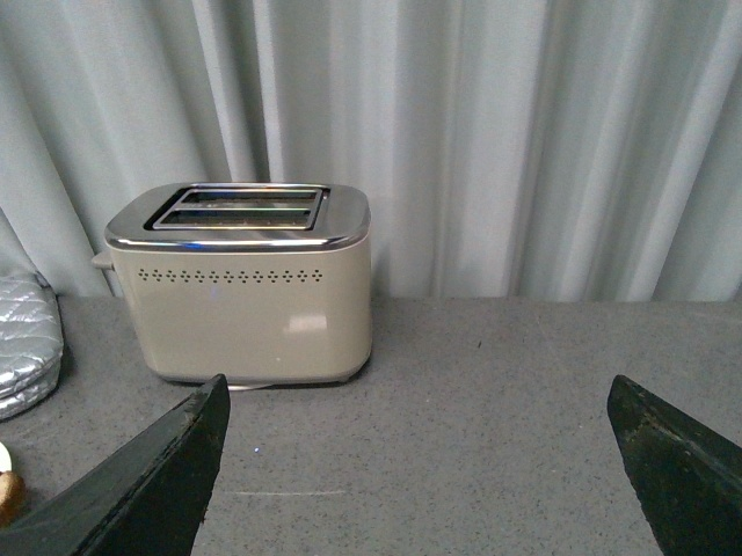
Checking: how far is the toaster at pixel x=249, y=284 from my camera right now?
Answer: The camera is 0.419 m from the toaster at pixel x=249, y=284.
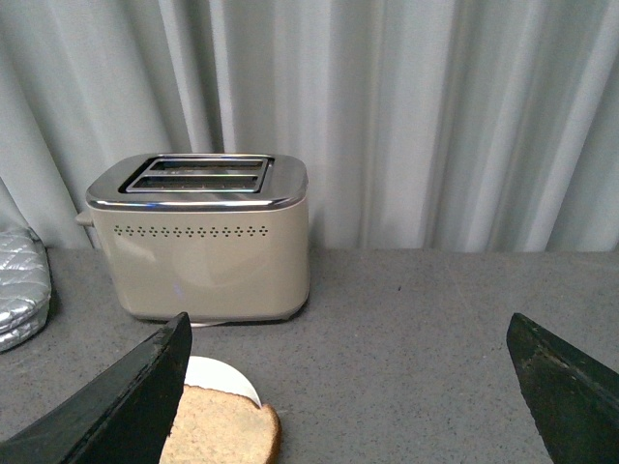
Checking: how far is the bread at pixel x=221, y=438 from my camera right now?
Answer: The camera is 0.344 m from the bread at pixel x=221, y=438.
